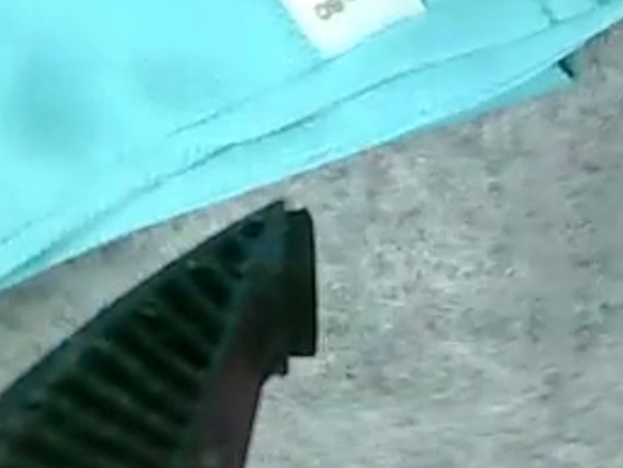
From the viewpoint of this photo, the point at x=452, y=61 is 165 millimetres away.
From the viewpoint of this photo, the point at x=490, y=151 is 178 millimetres away.
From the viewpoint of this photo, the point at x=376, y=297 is 201 millimetres away.
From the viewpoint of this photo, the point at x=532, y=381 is 211 millimetres away.
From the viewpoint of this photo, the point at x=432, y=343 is 208 millimetres away.
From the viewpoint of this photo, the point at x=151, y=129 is 179 millimetres away.
